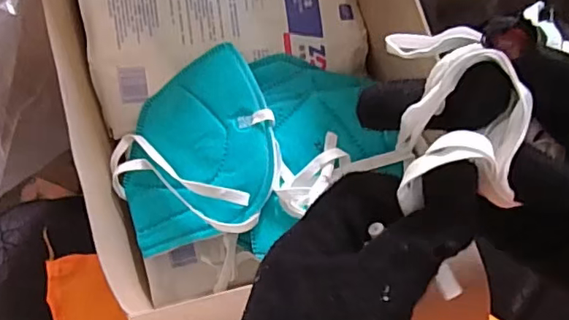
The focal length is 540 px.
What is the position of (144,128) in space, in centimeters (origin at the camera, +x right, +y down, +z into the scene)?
(-9.5, -2.1, 36.4)

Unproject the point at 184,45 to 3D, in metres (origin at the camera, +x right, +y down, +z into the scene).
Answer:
(-0.070, -0.077, 0.379)

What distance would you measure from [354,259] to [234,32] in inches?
8.71

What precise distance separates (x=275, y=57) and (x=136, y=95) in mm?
99

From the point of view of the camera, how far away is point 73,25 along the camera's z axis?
0.37 m

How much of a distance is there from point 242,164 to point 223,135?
0.02 m

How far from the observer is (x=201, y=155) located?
1.124 ft

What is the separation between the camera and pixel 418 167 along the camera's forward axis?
0.707 ft

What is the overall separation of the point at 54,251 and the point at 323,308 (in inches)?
11.17

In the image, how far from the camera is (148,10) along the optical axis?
1.242 ft

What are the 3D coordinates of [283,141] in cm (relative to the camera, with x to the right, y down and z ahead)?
(-0.2, -1.1, 35.4)

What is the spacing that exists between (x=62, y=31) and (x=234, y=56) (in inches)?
4.35

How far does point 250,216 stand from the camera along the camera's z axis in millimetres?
324

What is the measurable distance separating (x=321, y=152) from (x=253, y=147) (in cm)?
4.5

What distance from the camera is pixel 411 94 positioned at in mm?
230

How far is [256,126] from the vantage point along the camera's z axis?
339mm

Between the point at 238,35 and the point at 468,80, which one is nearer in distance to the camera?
the point at 468,80

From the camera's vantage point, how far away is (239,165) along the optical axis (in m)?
0.34

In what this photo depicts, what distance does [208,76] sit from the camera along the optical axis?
0.36m
